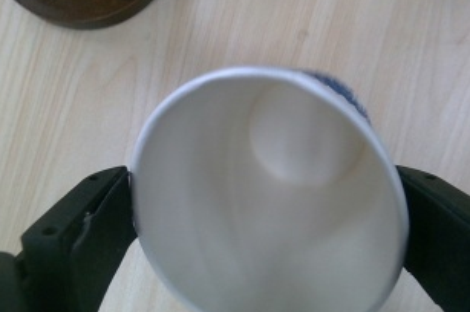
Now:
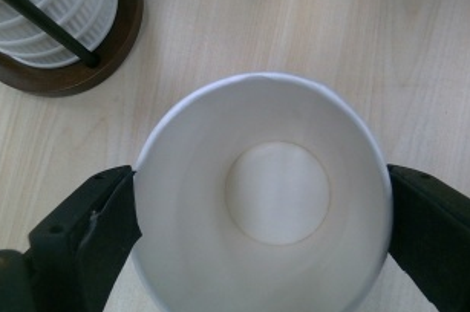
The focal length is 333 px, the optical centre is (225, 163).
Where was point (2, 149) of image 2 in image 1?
[23, 82]
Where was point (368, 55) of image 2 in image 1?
[424, 6]
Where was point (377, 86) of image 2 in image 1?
[431, 41]
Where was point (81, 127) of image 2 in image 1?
[109, 64]
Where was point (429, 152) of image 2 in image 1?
out of view
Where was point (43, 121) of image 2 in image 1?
[68, 55]
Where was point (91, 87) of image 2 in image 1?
[121, 21]
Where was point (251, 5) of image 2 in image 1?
out of view
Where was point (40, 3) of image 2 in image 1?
out of view
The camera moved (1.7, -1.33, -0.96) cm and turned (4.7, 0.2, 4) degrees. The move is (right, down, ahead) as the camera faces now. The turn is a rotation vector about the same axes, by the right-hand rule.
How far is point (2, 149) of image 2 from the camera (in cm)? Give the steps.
In image 1: (23, 82)
Lens distortion: small
Corrected for the turn = (23, 82) rotated by (-4.7, -0.2, -4) degrees = (20, 124)
Disparity in y = 124 - 149 = -25 px
Pixels from centre = 124 - 163 = -39 px
Depth = (focal length · move down - pixels from centre · move ahead) / disparity = (333 · (-1.33) - (-39) · (-0.96)) / (-25) = (-442.89 - 37.44) / (-25) = -480.33 / (-25) = 19.2 cm
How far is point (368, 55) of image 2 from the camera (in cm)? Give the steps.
In image 1: (424, 6)
Lens distortion: small
Corrected for the turn = (424, 6) rotated by (-4.7, -0.2, -4) degrees = (405, 26)
Disparity in x = 405 - 368 = 37 px
Pixels from centre = 405 - 225 = 180 px
Depth = (focal length · move right - pixels from centre · move ahead) / disparity = (333 · 1.7 - 180 · (-0.96)) / 37 = (566.1 - (-172.8)) / 37 = 738.9 / 37 = 20.0 cm
